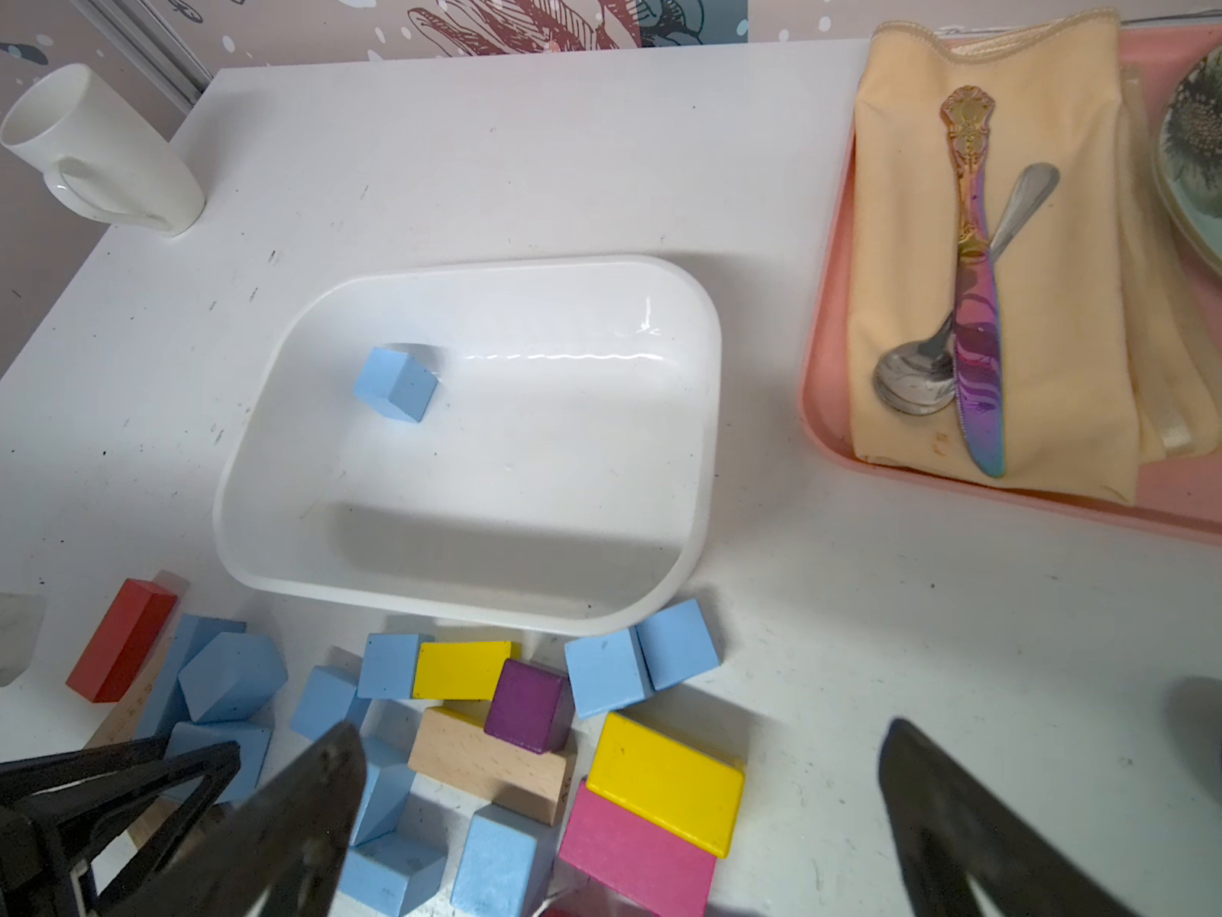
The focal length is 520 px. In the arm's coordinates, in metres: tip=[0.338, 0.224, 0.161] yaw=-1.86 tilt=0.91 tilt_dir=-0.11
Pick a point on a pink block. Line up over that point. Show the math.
Pink block: pixel (619, 848)
Where the gripper would land: (699, 725)
Error right in the image ≈ -0.032 m
Error up in the image ≈ -0.042 m
Image right, in the arm's axes = (cos(yaw), sin(yaw)) = (cos(-1.86), sin(-1.86)) = (-0.285, -0.958)
Image up, in the arm's axes = (-sin(yaw), cos(yaw)) = (0.958, -0.285)
Move = error right · image right + error up · image up = -0.032 · (-0.285, -0.958) + (-0.042) · (0.958, -0.285) = (-0.031, 0.043) m
Goal = tip + move = (0.338, 0.224) + (-0.031, 0.043) = (0.307, 0.267) m
Distance to move = √((-0.031)² + 0.043²) = 0.053 m
Lined up to begin with (within 0.02 m)? 0.053 ≥ 0.02, so no
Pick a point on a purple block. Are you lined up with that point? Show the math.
Purple block: pixel (531, 711)
Where the gripper would land: (699, 725)
Error right in the image ≈ -0.068 m
Error up in the image ≈ 0.004 m
Image right, in the arm's axes = (cos(yaw), sin(yaw)) = (cos(-1.86), sin(-1.86)) = (-0.285, -0.958)
Image up, in the arm's axes = (-sin(yaw), cos(yaw)) = (0.958, -0.285)
Move = error right · image right + error up · image up = -0.068 · (-0.285, -0.958) + 0.004 · (0.958, -0.285) = (0.023, 0.064) m
Goal = tip + move = (0.338, 0.224) + (0.023, 0.064) = (0.361, 0.288) m
Distance to move = √(0.023² + 0.064²) = 0.068 m
Lined up (within 0.02 m)? 0.068 ≥ 0.02, so no
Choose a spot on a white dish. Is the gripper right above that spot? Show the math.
White dish: pixel (522, 510)
Where the gripper would land: (699, 725)
Error right in the image ≈ -0.091 m
Error up in the image ≈ 0.097 m
Image right, in the arm's axes = (cos(yaw), sin(yaw)) = (cos(-1.86), sin(-1.86)) = (-0.285, -0.958)
Image up, in the arm's axes = (-sin(yaw), cos(yaw)) = (0.958, -0.285)
Move = error right · image right + error up · image up = -0.091 · (-0.285, -0.958) + 0.097 · (0.958, -0.285) = (0.119, 0.060) m
Goal = tip + move = (0.338, 0.224) + (0.119, 0.060) = (0.457, 0.284) m
Distance to move = √(0.119² + 0.060²) = 0.133 m
Lined up (within 0.02 m)? 0.133 ≥ 0.02, so no
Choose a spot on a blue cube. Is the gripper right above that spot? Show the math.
Blue cube: pixel (394, 383)
Where the gripper would land: (699, 725)
Error right in the image ≈ -0.165 m
Error up in the image ≈ 0.164 m
Image right, in the arm's axes = (cos(yaw), sin(yaw)) = (cos(-1.86), sin(-1.86)) = (-0.285, -0.958)
Image up, in the arm's axes = (-sin(yaw), cos(yaw)) = (0.958, -0.285)
Move = error right · image right + error up · image up = -0.165 · (-0.285, -0.958) + 0.164 · (0.958, -0.285) = (0.204, 0.111) m
Goal = tip + move = (0.338, 0.224) + (0.204, 0.111) = (0.542, 0.335) m
Distance to move = √(0.204² + 0.111²) = 0.232 m
Lined up (within 0.02 m)? 0.232 ≥ 0.02, so no
